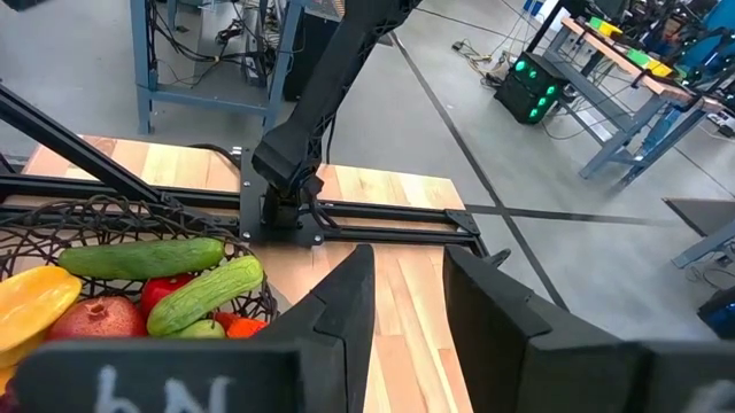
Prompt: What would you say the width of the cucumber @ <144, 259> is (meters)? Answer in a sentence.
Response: The estimated width of the cucumber @ <144, 259> is 0.041 m.

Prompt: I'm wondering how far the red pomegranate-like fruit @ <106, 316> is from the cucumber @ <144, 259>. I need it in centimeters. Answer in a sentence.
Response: Going straight from the cucumber @ <144, 259> to the red pomegranate-like fruit @ <106, 316> covers 7.1 cm.

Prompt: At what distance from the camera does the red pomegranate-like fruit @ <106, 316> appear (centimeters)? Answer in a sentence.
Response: In camera coordinates, the red pomegranate-like fruit @ <106, 316> has a depth of 33.1 cm.

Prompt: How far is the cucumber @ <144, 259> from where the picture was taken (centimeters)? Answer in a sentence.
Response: Seen from the camera, the cucumber @ <144, 259> lies at a depth of 38.7 cm.

